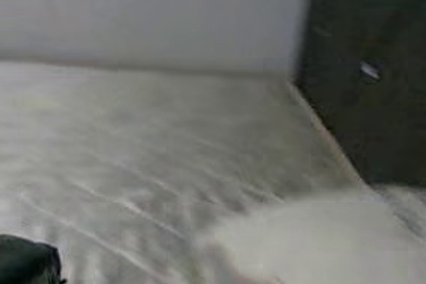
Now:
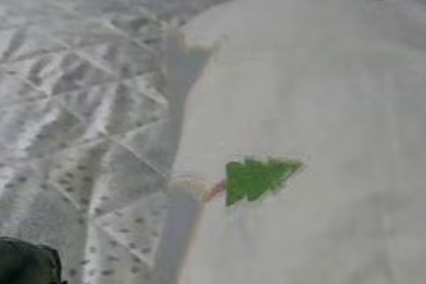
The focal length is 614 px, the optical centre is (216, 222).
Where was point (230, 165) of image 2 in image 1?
out of view
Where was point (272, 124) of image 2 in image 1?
out of view
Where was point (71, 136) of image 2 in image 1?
out of view
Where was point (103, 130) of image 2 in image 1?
out of view
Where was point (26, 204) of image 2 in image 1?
out of view
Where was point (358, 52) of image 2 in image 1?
out of view
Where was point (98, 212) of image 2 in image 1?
out of view
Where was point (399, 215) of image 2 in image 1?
out of view
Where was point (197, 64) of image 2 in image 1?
out of view
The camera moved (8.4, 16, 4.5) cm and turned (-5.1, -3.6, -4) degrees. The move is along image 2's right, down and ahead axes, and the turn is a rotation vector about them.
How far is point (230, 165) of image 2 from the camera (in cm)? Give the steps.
In image 1: out of view, so can't triangulate
Estimated depth: about 35.1 cm
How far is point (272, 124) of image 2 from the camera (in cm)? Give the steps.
In image 1: out of view, so can't triangulate
Estimated depth: about 36.4 cm
